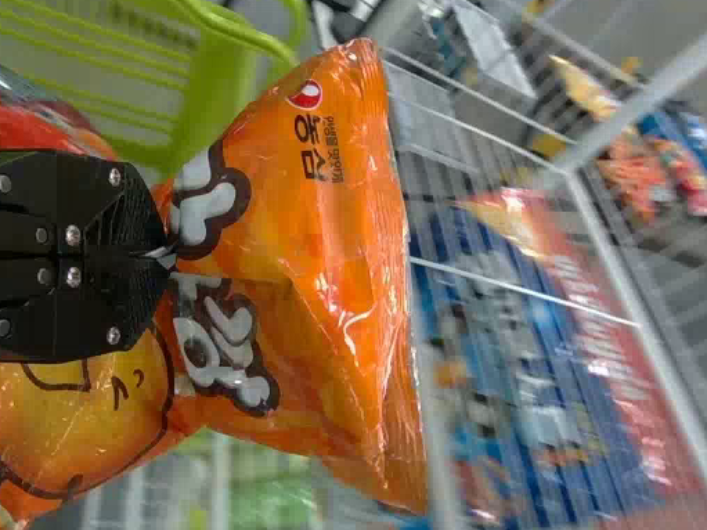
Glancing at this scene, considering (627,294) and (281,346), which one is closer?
(281,346)

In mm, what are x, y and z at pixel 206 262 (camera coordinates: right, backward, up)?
(-48, -180, 1)

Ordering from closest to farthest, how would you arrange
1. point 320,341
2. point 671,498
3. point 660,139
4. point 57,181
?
1. point 57,181
2. point 320,341
3. point 671,498
4. point 660,139

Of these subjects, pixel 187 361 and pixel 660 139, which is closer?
pixel 187 361

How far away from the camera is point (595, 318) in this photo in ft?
1.452

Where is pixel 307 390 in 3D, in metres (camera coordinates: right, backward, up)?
(-0.015, -0.175, -0.040)

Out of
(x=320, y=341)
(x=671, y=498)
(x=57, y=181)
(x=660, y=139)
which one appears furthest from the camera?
(x=660, y=139)

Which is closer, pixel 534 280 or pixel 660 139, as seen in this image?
pixel 534 280

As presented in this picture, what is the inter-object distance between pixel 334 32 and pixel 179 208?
2.490 m

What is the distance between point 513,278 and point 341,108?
289mm

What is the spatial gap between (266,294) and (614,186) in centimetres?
104.8

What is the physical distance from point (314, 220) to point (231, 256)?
0.096 feet

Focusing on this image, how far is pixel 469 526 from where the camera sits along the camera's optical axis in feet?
1.326

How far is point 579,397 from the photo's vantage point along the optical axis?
15.90 inches

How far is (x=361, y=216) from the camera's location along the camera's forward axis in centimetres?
18.4

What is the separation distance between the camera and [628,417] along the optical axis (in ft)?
1.333

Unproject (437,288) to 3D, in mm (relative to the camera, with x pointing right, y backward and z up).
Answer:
(72, -469, -20)

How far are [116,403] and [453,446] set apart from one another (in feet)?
0.959

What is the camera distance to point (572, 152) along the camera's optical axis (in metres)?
0.530

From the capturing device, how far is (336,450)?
6.86 inches

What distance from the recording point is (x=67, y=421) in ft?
0.613

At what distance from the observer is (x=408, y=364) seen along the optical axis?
19.3cm

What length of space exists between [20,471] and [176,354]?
0.061m
